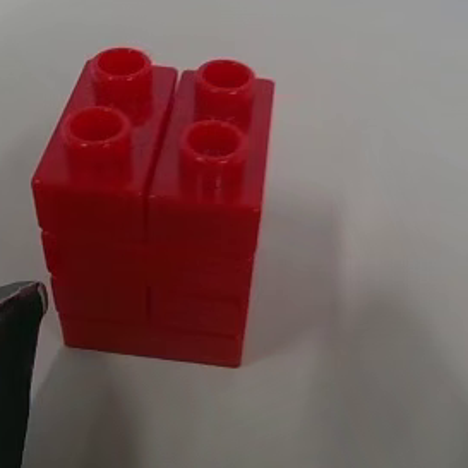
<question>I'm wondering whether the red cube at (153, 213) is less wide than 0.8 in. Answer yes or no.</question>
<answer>No.</answer>
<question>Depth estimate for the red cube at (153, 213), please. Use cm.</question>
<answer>Around 9.3 cm.</answer>
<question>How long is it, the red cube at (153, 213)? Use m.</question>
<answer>Around 0.048 m.</answer>
